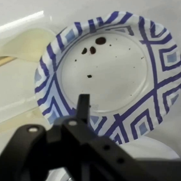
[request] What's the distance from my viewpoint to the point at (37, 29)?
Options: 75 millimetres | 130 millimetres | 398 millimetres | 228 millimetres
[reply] 228 millimetres
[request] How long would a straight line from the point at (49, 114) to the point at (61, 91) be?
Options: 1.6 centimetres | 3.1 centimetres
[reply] 3.1 centimetres
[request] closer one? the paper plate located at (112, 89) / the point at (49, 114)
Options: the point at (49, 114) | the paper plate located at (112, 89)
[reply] the point at (49, 114)
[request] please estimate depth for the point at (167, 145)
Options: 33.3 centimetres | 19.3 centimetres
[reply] 33.3 centimetres
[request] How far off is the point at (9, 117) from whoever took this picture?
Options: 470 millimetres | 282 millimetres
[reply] 282 millimetres
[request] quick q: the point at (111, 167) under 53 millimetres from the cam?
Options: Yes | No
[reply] No
